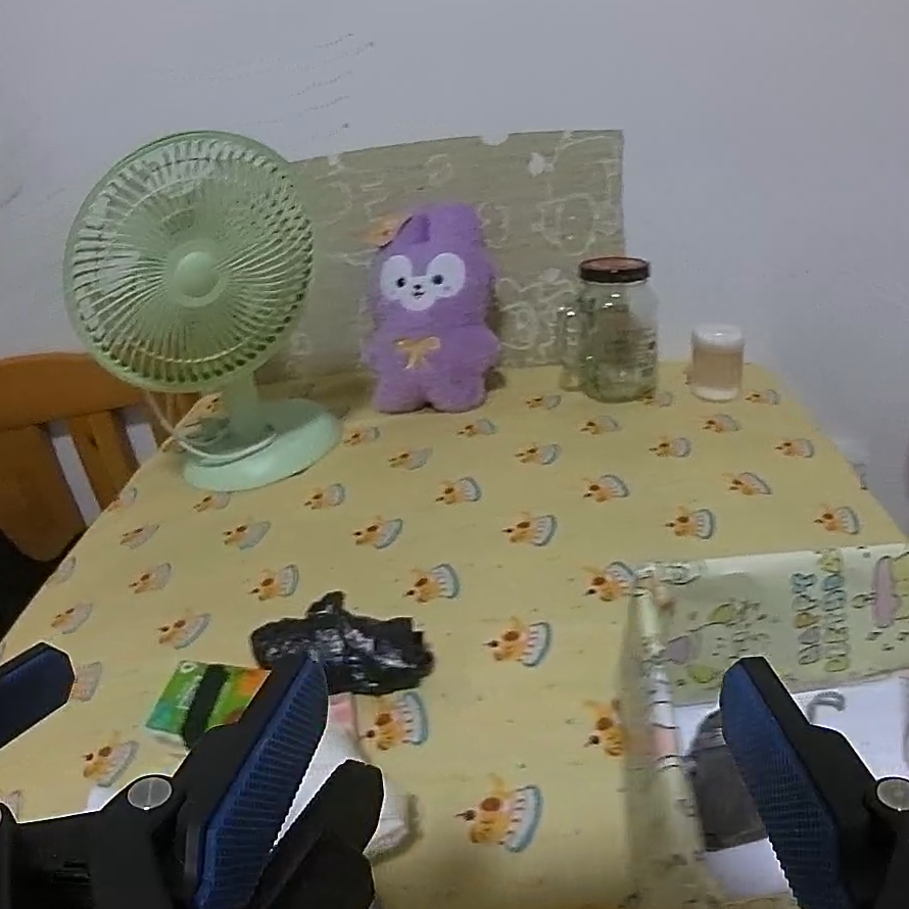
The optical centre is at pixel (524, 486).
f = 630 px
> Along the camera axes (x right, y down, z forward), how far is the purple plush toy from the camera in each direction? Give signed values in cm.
(-9.0, -17.2, 60.6)
